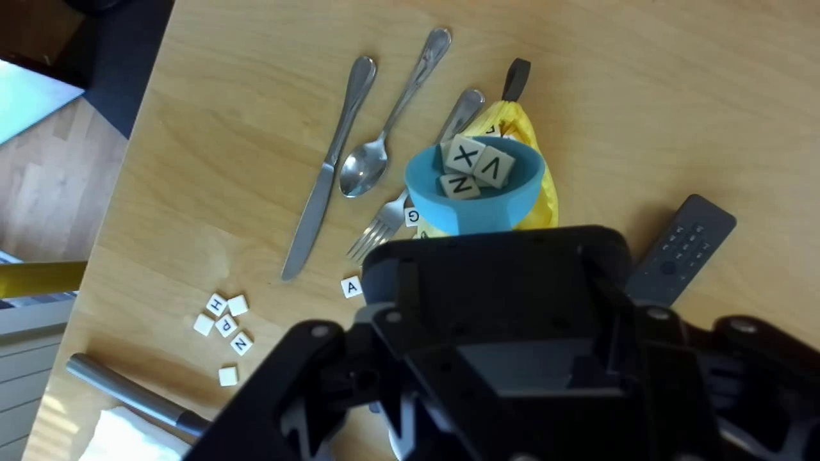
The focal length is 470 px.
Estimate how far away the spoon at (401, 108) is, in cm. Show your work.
Real size ≈ 19.3 cm
Edge pixels: (344, 195), (450, 36)
Size in pixels = sqrt((450 - 344)^2 + (195 - 36)^2) = 191 px
Distance = focal length * real size / size in pixels = 470 * 19.3 / 191 = 47.5 cm
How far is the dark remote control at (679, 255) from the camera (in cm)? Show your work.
Real size ≈ 4.4 cm
Edge pixels: (657, 239), (698, 270)
Size in pixels = sqrt((698 - 657)^2 + (270 - 239)^2) = 51 px
Distance = focal length * real size / size in pixels = 470 * 4.4 / 51 = 40.5 cm
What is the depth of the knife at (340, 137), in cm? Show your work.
Real size ≈ 24.5 cm
Edge pixels: (292, 279), (368, 57)
Size in pixels = sqrt((368 - 292)^2 + (279 - 57)^2) = 235 px
Distance = focal length * real size / size in pixels = 470 * 24.5 / 235 = 49.0 cm
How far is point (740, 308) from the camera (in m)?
0.43
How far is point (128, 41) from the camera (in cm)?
137.3
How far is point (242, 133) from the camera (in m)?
0.51
